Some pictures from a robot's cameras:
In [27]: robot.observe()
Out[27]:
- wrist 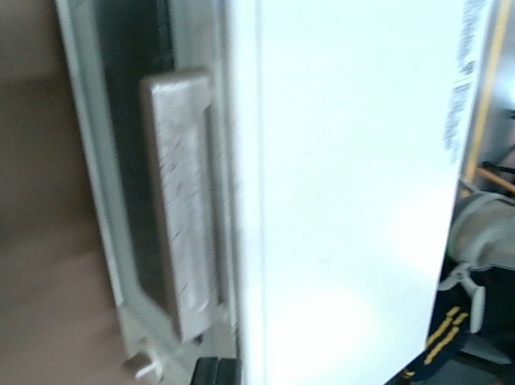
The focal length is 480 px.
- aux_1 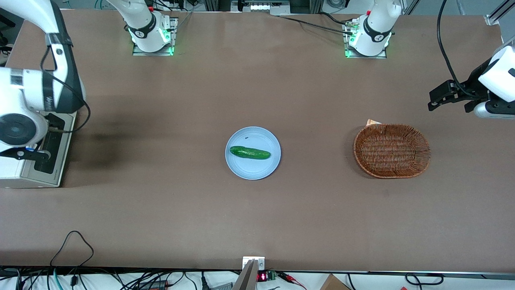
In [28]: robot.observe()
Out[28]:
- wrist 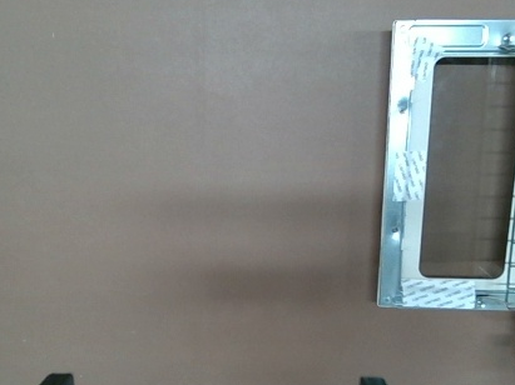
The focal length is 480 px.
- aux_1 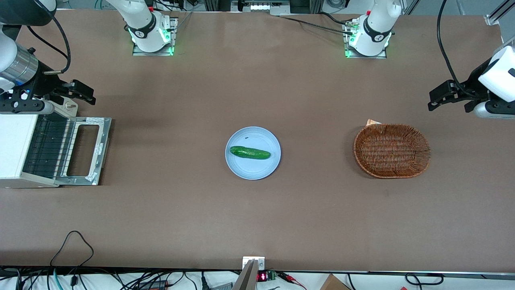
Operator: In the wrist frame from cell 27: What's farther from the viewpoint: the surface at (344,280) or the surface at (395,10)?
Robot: Of the two, the surface at (344,280) and the surface at (395,10), the farther is the surface at (344,280).
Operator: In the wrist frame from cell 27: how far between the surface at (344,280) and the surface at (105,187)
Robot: Measured in 3D, the distance from the surface at (344,280) to the surface at (105,187) is 18.6cm.
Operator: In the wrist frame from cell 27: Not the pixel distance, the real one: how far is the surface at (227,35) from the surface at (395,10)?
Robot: In the real scene, the surface at (227,35) and the surface at (395,10) are separated by 9.9cm, point to point.
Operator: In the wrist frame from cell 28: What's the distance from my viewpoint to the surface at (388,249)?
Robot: The distance between the lens and the surface at (388,249) is 50.5cm.
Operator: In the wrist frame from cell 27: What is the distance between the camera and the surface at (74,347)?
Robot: The surface at (74,347) has a depth from the camera of 42.9cm.
